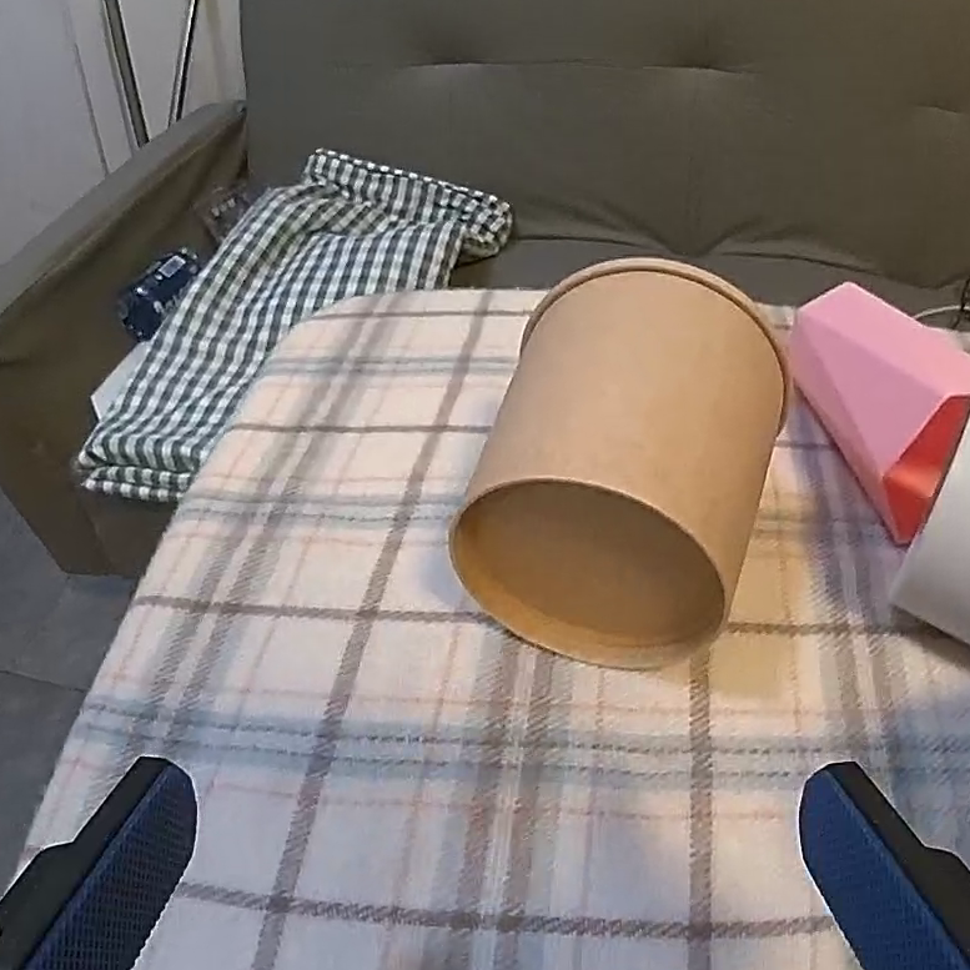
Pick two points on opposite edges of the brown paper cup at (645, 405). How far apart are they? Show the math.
Actual size ≈ 11.7 cm
Edges: (562, 655), (691, 267)
Size in the image = sqrt((691 - 562)^2 + (655 - 267)^2) = 409 px
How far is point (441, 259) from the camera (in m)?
0.721
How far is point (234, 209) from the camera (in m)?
0.862
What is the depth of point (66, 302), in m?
0.659
